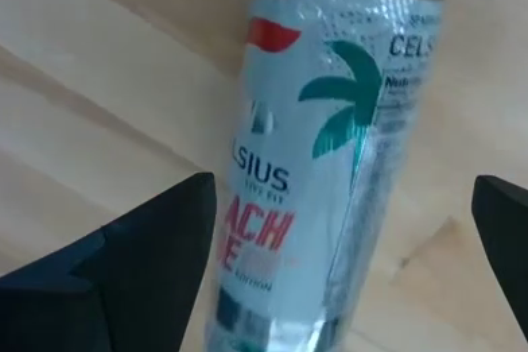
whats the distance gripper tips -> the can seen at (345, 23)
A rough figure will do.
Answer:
4 cm
